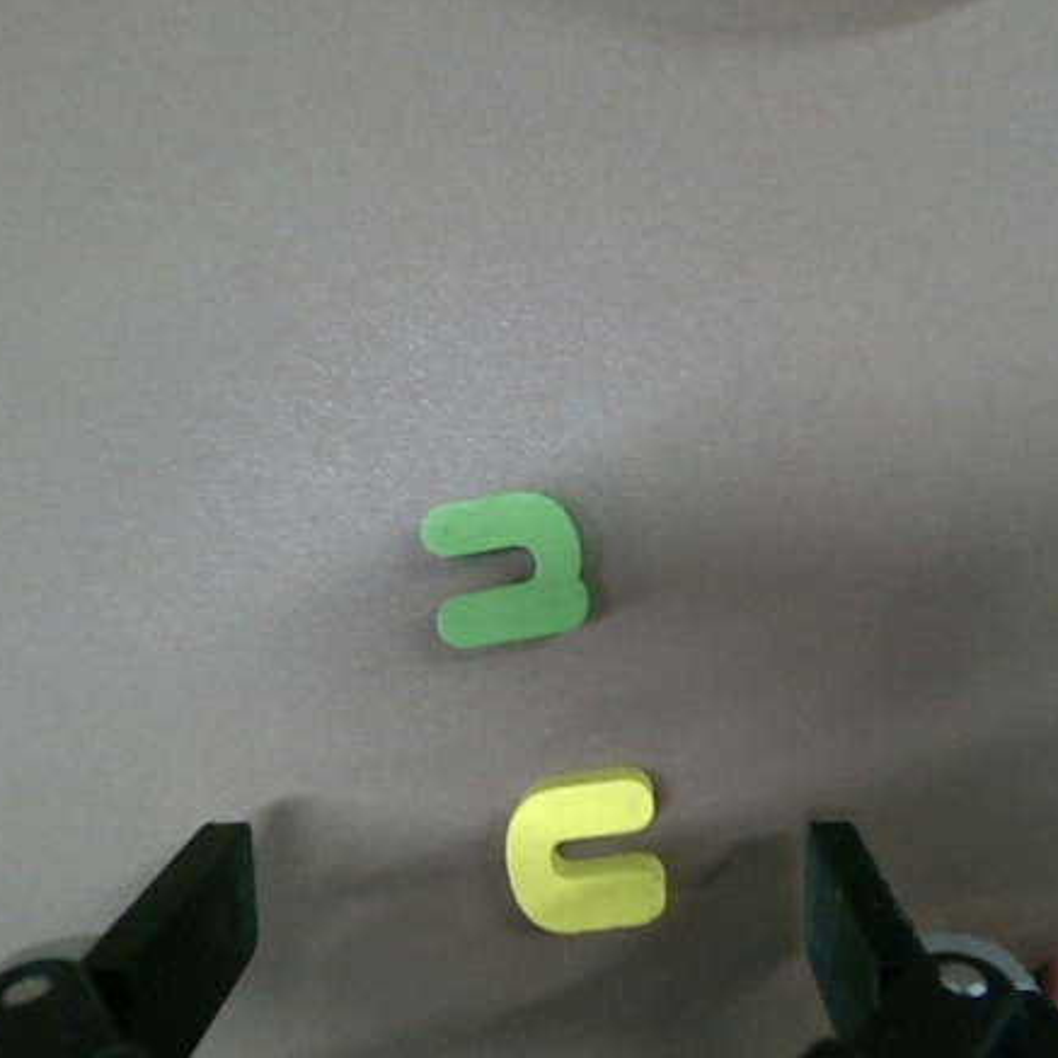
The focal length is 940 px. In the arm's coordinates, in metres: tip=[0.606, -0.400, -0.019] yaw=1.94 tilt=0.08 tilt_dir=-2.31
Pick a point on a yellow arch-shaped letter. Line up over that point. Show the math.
Yellow arch-shaped letter: at (565, 894)
Going straight down, the gripper lands at: (532, 842)
Error right in the picture: about 0.007 m
Error up in the picture: about -0.002 m
Picture right, in the arm's axes = (cos(yaw), sin(yaw)) = (cos(1.94), sin(1.94)) = (-0.361, 0.933)
Picture up, in the arm's axes = (-sin(yaw), cos(yaw)) = (-0.933, -0.361)
Move = error right * picture right + error up * picture up = 0.007 * (-0.361, 0.933) + (-0.002) * (-0.933, -0.361) = (-0.001, 0.007) m
Goal = tip + move = (0.606, -0.400) + (-0.001, 0.007) = (0.605, -0.393) m
Length of the move = sqrt((-0.001)^2 + 0.007^2) = 0.007 m
Lined up before the move (within 0.02 m)? 0.007 < 0.02, so yes
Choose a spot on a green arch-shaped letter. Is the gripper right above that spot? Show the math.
Green arch-shaped letter: at (538, 608)
Going straight down, the gripper lands at: (532, 842)
Error right in the picture: about 0.004 m
Error up in the picture: about 0.044 m
Picture right, in the arm's axes = (cos(yaw), sin(yaw)) = (cos(1.94), sin(1.94)) = (-0.361, 0.933)
Picture up, in the arm's axes = (-sin(yaw), cos(yaw)) = (-0.933, -0.361)
Move = error right * picture right + error up * picture up = 0.004 * (-0.361, 0.933) + 0.044 * (-0.933, -0.361) = (-0.042, -0.012) m
Goal = tip + move = (0.606, -0.400) + (-0.042, -0.012) = (0.564, -0.412) m
Length of the move = sqrt((-0.042)^2 + (-0.012)^2) = 0.044 m
Lined up (within 0.02 m)? 0.044 >= 0.02, so no
